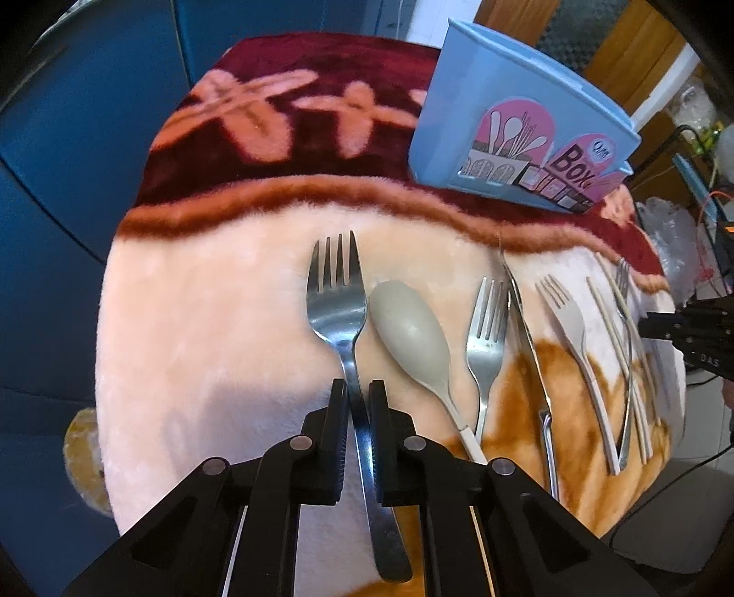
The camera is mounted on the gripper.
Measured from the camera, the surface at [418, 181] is 176 mm away.
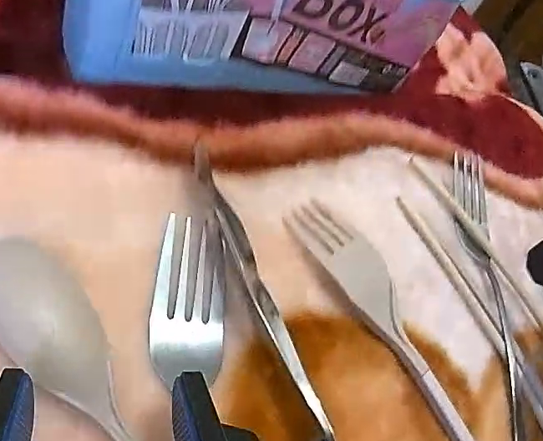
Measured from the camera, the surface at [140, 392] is 139 mm away.
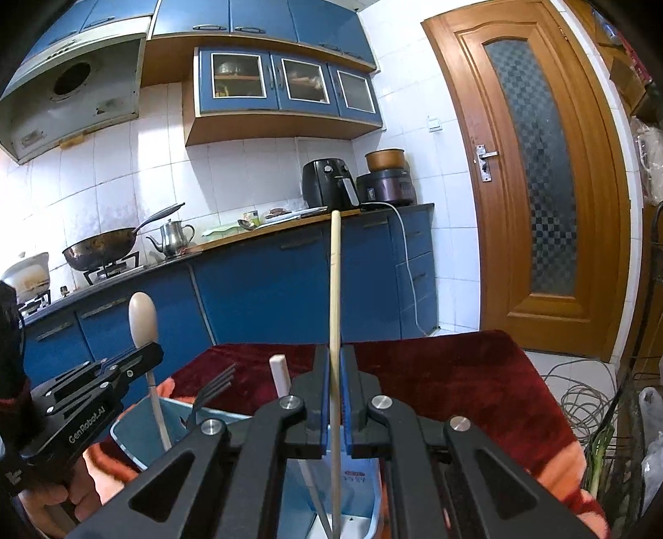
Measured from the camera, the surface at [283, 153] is 1332 mm away.
